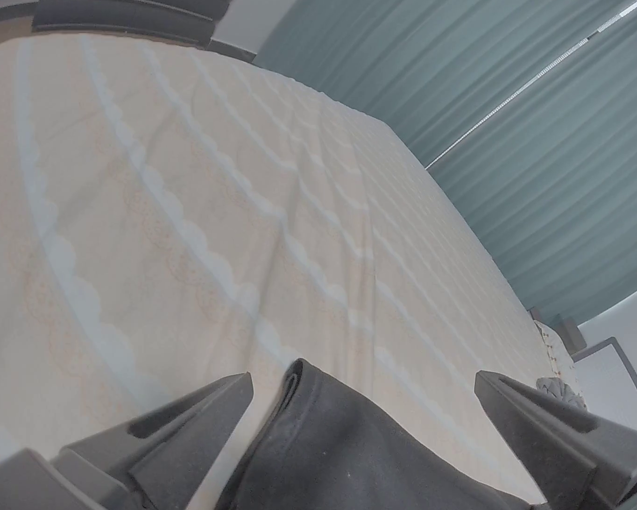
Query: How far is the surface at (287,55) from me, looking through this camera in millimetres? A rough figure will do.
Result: 1559 millimeters.
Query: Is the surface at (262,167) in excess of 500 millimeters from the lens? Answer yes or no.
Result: No.
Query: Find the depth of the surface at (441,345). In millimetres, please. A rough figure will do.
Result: 275 millimeters.
